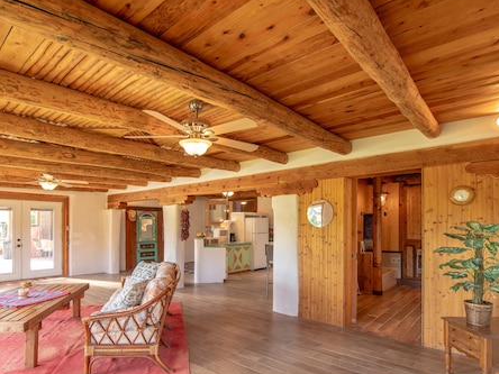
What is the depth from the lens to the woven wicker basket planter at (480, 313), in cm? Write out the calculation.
Edges: (464, 307), (493, 307)
True size across the view ≈ 26.0 cm
Size in pixels = 493 − 464 = 29 px
Focal length ≈ 300 px
Depth = focal length × true size ÷ size in pixels = 300 × 26.0 ÷ 29 = 269.0 cm
